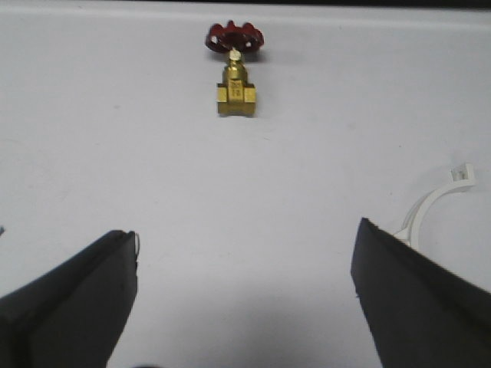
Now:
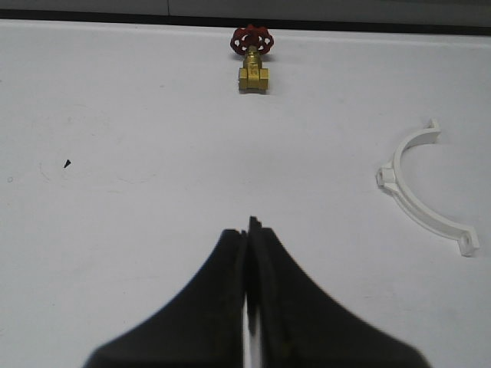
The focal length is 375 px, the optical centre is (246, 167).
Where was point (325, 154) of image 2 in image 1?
[325, 211]
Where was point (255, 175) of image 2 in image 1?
[235, 246]
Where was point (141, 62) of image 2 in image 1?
[88, 67]
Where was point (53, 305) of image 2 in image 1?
out of view
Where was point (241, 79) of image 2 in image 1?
[219, 102]
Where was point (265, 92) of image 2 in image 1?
[251, 115]
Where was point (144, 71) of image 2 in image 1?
[92, 83]
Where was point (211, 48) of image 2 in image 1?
[182, 41]
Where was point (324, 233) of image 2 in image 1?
[317, 330]
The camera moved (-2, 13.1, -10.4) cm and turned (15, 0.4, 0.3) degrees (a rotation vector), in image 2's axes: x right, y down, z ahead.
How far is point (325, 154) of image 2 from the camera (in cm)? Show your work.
In image 1: (325, 211)
Lens distortion: small
Corrected for the turn = (325, 211) rotated by (-15, -0.4, -0.3) degrees = (328, 316)
Parallax in y = 316 - 154 = 162 px
Pixels from centre = 316 - 167 = 149 px
Depth = (focal length × move down - pixels from centre × move ahead) / parallax = (375 × 13.1 - 149 × (-10.4)) / 162 = (4912.5 - (-1549.6)) / 162 = 6462.1 / 162 = 39.9 cm
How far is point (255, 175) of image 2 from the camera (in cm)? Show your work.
In image 1: (235, 246)
Lens distortion: small
Corrected for the turn = (235, 246) rotated by (-15, -0.4, -0.3) degrees = (232, 357)
Parallax in y = 357 - 175 = 182 px
Pixels from centre = 357 - 167 = 190 px
Depth = (focal length × move down - pixels from centre × move ahead) / parallax = (375 × 13.1 - 190 × (-10.4)) / 182 = (4912.5 - (-1976)) / 182 = 6888.5 / 182 = 37.8 cm
